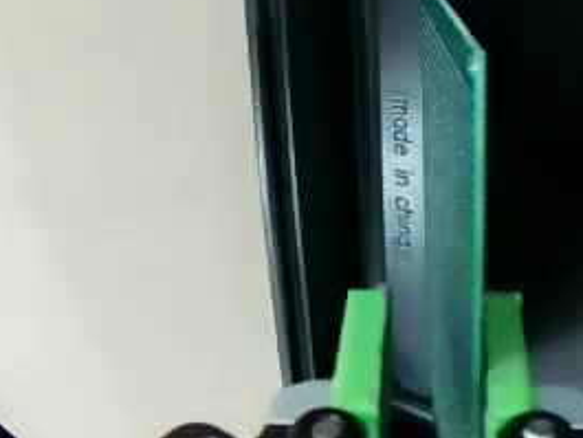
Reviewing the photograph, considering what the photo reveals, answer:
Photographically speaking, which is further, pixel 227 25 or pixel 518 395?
pixel 227 25

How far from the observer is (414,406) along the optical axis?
236 millimetres

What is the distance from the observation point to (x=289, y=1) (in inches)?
6.99

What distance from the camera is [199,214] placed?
0.907 ft

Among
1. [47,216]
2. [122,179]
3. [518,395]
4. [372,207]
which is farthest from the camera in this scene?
[47,216]

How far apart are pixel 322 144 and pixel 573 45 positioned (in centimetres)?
6.8

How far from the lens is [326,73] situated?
0.631 feet

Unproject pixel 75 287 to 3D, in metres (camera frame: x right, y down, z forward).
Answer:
(-0.101, 0.033, 0.360)

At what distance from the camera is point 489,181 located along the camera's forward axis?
0.622 feet

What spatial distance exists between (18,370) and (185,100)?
27.3 cm

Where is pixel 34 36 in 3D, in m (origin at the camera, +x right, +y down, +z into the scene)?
(-0.108, -0.072, 0.309)

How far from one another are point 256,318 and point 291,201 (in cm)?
8.9

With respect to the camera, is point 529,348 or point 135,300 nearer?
point 529,348

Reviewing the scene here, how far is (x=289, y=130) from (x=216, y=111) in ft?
0.21

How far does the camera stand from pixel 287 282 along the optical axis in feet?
0.69

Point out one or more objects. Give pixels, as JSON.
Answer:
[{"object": "BCB", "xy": [456, 263]}]

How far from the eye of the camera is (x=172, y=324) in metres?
0.32

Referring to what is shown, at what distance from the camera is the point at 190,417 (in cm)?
33.8
